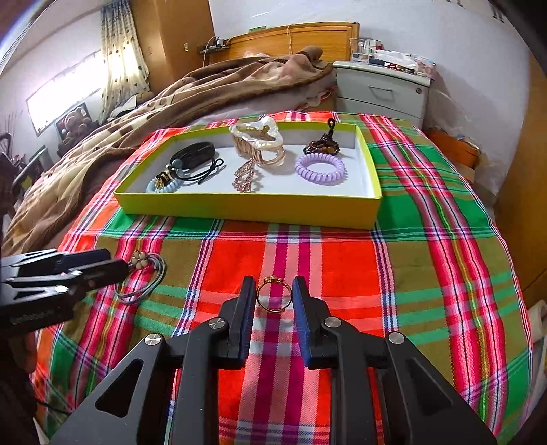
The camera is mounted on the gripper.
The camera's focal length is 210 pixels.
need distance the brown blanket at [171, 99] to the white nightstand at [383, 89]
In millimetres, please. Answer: approx 998 millimetres
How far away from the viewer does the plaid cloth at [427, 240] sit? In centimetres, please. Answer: It's roughly 14 centimetres from the lens.
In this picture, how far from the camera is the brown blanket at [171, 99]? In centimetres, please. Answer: The depth is 85 centimetres.
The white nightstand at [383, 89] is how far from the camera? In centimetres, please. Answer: Approximately 59 centimetres.
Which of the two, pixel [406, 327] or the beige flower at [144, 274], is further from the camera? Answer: It would be the beige flower at [144, 274].
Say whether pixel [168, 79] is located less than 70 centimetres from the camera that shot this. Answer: No
